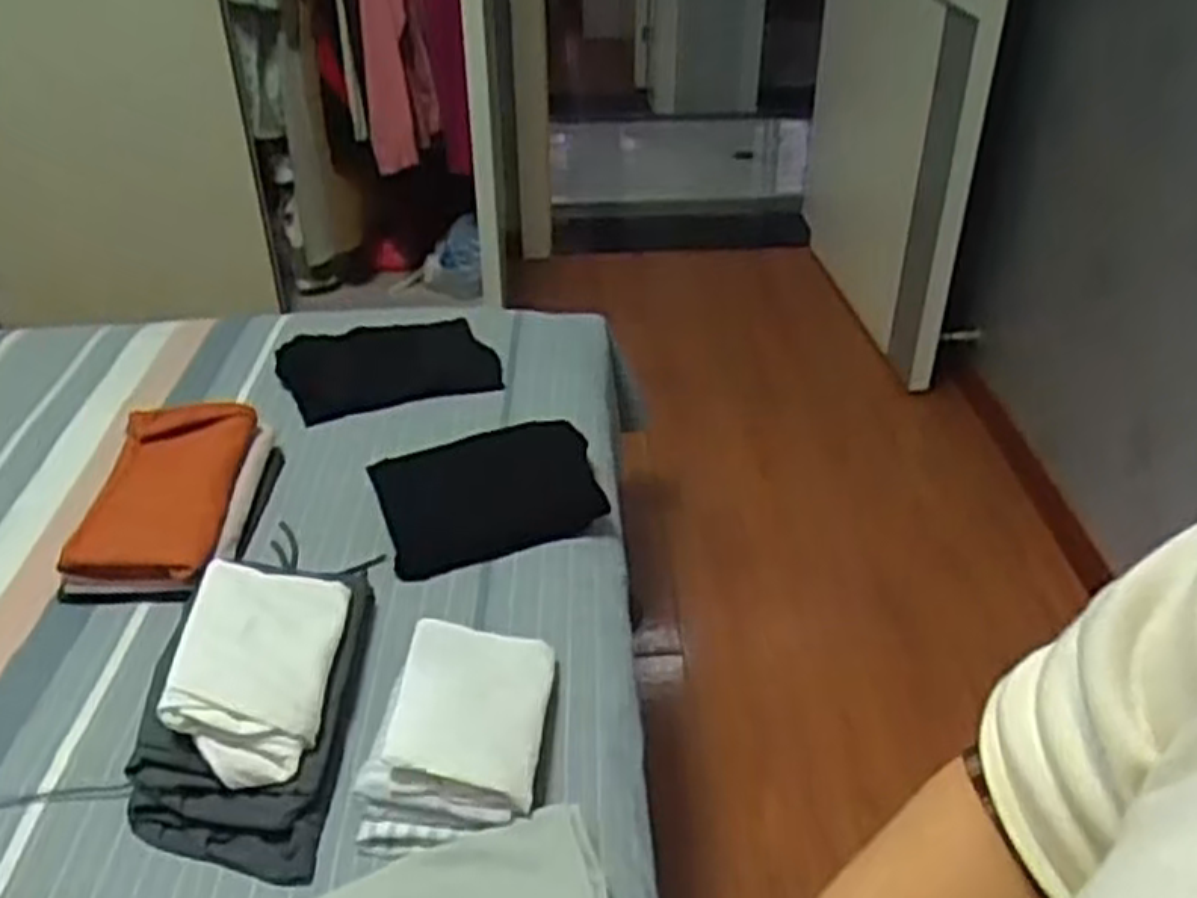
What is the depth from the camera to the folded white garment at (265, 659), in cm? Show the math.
Edges: (281, 573), (228, 789)
Real size across the line of sight ≈ 20.8 cm
Size in pixels = √((281 − 228)² + (789 − 573)²) = 222 px
Focal length ≈ 1070 px
Depth = focal length × real size / size in pixels = 1070 × 20.8 / 222 = 100.3 cm
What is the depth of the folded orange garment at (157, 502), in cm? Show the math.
Edges: (58, 570), (254, 409)
Real size across the line of sight ≈ 29.8 cm
Size in pixels = √((254 − 58)² + (570 − 409)²) = 254 px
Depth = focal length × real size / size in pixels = 1070 × 29.8 / 254 = 125.5 cm
